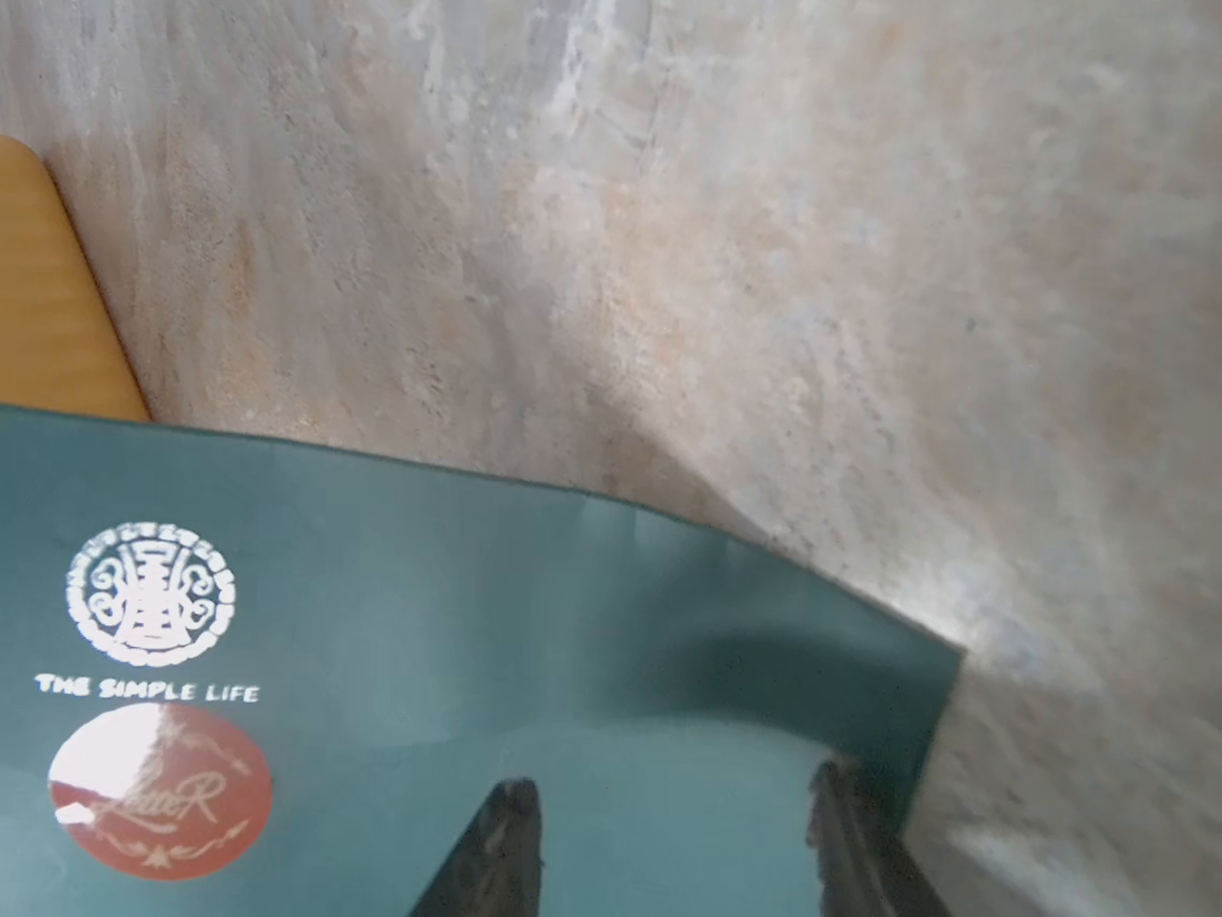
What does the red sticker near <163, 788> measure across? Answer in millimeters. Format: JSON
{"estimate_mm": 34}

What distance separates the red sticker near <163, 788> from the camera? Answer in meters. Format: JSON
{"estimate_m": 0.115}

